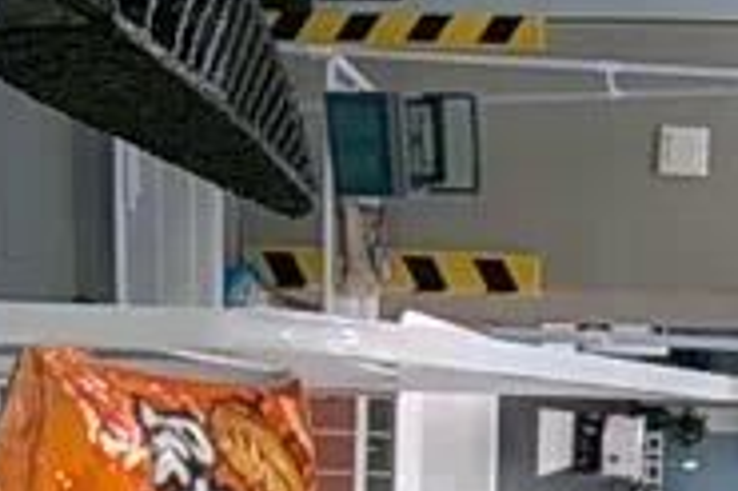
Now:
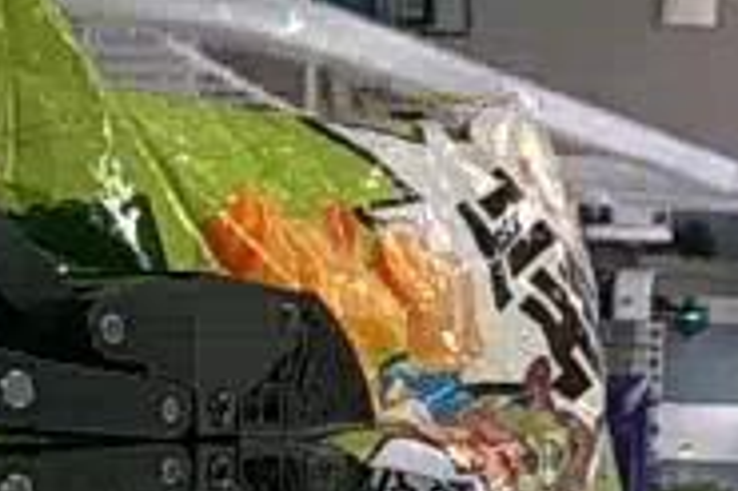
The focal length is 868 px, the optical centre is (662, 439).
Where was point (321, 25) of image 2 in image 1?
[379, 338]
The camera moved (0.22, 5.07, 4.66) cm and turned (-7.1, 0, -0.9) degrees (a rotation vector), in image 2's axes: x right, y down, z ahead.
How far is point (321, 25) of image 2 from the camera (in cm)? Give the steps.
Same point in image 1: (379, 338)
Lens distortion: small
Without the rotation = (379, 338) rotated by (7.1, 0, 0.9) degrees = (375, 222)
Disparity in y = 222 - 25 = 197 px
Pixels from centre = 222 - 439 = -217 px
Depth = (focal length · move down - pixels from centre · move ahead) / disparity = (868 · 5.07 - (-217) · 4.66) / 197 = (4400.76 - (-1011.22)) / 197 = 5411.98 / 197 = 27.5 cm
